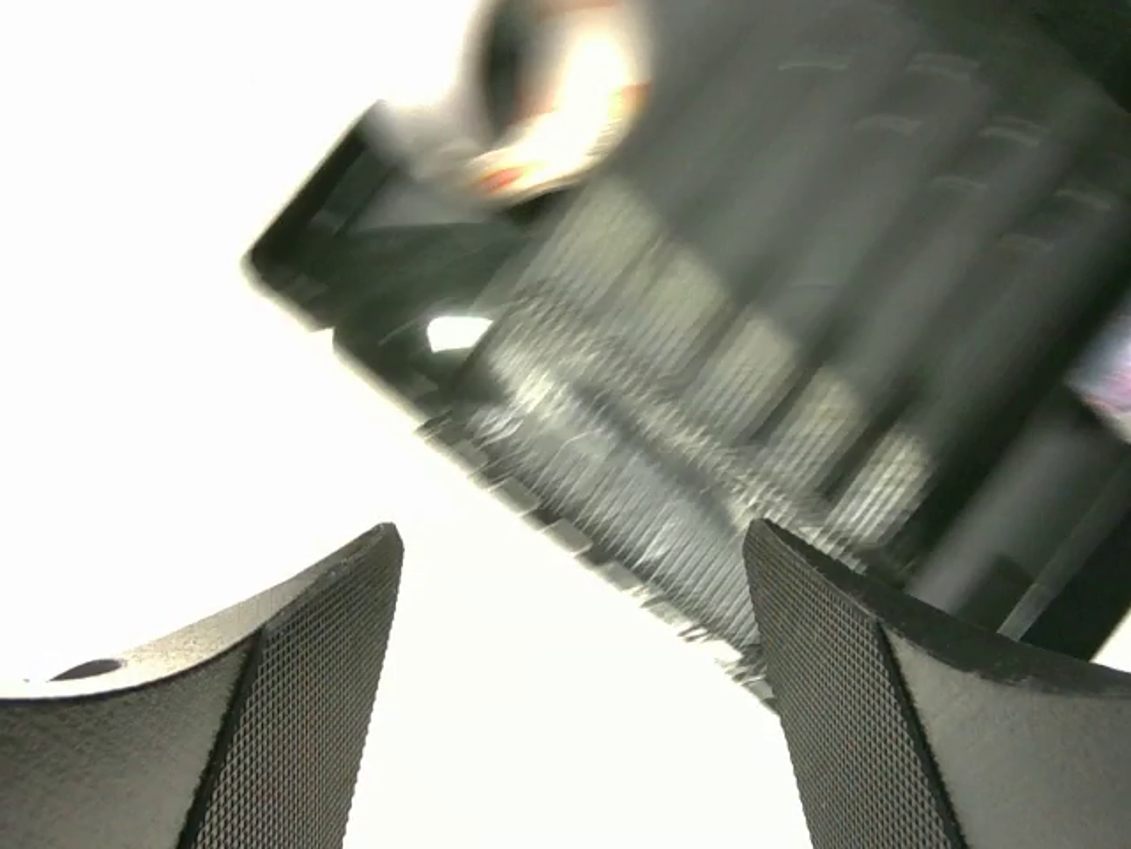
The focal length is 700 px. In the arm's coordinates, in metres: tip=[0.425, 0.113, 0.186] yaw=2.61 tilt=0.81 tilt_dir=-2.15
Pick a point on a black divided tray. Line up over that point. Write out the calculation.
Black divided tray: pixel (810, 313)
Going straight down, the gripper lands at: (560, 450)
Offset right in the picture ≈ 0.116 m
Offset up in the picture ≈ 0.063 m
Picture right, in the arm's axes = (cos(yaw), sin(yaw)) = (cos(2.61), sin(2.61)) = (-0.862, 0.507)
Picture up, in the arm's axes = (-sin(yaw), cos(yaw)) = (-0.507, -0.862)
Move = offset right × picture right + offset up × picture up = 0.116 × (-0.862, 0.507) + 0.063 × (-0.507, -0.862) = (-0.132, 0.005) m
Goal = tip + move = (0.425, 0.113) + (-0.132, 0.005) = (0.293, 0.118) m
Distance to move = √((-0.132)² + 0.005²) = 0.132 m
Lined up before moving (within 0.02 m)? 0.132 ≥ 0.02, so no
